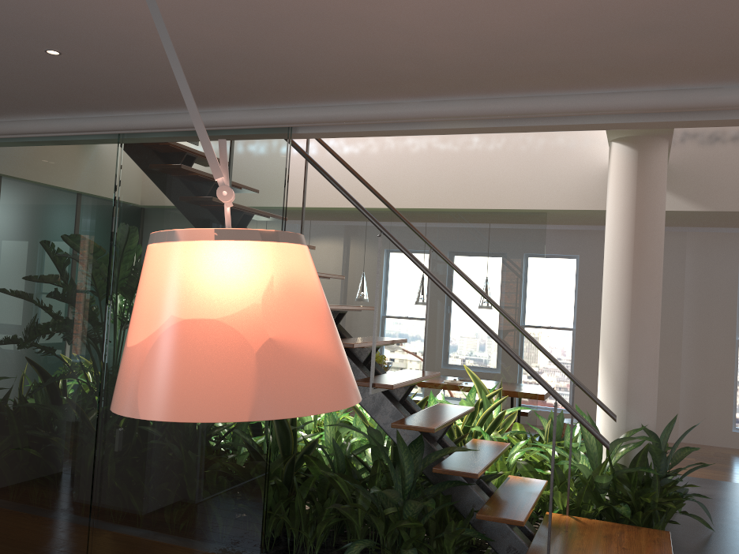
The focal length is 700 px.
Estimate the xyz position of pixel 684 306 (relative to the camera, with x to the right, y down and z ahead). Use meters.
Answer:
(4.03, 0.38, 8.89)

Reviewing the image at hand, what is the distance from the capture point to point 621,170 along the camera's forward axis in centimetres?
399

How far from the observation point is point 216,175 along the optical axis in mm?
1017

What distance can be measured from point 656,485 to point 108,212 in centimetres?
306

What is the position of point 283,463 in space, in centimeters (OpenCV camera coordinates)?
(-43, 94, 353)

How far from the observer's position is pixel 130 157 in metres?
3.36

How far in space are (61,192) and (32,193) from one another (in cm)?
19

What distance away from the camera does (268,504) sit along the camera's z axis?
3343mm

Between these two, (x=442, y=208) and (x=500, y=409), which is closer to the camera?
(x=500, y=409)

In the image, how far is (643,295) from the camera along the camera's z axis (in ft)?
12.8

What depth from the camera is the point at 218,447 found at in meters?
3.10

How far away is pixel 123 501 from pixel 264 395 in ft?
9.06

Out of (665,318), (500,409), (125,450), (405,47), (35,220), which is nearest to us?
(405,47)

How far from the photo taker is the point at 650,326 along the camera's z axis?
3.90 meters

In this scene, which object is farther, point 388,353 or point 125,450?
point 388,353

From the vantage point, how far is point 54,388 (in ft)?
11.3

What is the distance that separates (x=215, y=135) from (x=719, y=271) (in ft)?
24.9

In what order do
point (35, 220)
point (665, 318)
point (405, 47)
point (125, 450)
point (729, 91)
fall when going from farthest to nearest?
1. point (665, 318)
2. point (35, 220)
3. point (125, 450)
4. point (729, 91)
5. point (405, 47)

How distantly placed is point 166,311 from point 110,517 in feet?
9.15

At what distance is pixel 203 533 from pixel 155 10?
261 cm

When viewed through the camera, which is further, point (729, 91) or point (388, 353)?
point (388, 353)

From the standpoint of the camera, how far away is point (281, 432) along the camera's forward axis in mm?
3556

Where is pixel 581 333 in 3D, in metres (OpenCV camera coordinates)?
(2.84, 0.75, 9.33)
